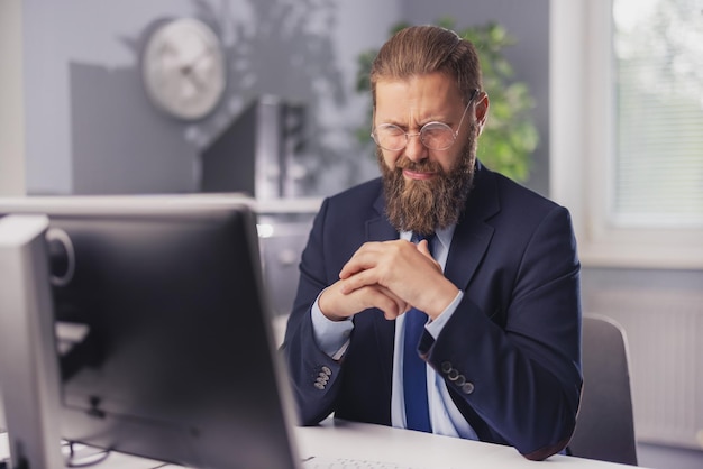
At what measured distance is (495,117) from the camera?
3516mm

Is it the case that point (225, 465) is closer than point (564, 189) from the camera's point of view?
Yes

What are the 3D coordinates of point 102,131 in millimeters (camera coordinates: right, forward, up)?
(-917, 2961, 379)

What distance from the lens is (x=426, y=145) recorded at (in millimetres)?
1487

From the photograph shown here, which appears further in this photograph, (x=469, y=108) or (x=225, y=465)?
(x=469, y=108)

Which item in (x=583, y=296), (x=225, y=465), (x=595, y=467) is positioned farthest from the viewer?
(x=583, y=296)

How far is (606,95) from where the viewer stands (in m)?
3.71

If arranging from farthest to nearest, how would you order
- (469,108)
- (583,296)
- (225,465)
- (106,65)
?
(583,296) → (106,65) → (469,108) → (225,465)

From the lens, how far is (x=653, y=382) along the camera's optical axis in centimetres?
343

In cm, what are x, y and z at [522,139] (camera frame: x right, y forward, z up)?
(75, 353, 42)

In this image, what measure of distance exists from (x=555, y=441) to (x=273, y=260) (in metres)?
1.91

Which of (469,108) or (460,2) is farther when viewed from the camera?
(460,2)

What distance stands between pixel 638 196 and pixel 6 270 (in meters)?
3.23

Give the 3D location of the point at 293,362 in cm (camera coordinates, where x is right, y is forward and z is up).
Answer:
(-11, 150, -24)

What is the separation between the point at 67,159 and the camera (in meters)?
2.82

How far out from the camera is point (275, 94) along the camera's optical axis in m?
3.69

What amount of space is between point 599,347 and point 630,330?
191cm

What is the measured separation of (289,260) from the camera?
10.4ft

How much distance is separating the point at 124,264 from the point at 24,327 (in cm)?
16

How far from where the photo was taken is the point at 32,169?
2.69m

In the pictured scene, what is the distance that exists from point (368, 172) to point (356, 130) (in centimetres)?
29

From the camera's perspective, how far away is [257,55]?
362cm

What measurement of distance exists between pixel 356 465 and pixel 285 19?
2.90 meters
